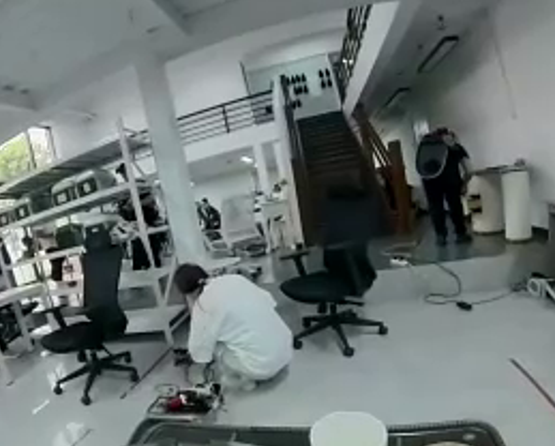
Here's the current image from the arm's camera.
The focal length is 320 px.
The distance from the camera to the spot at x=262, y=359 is 1.64 m.
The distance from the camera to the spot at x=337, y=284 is 2.19 m.
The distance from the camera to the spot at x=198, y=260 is 2.98 m.
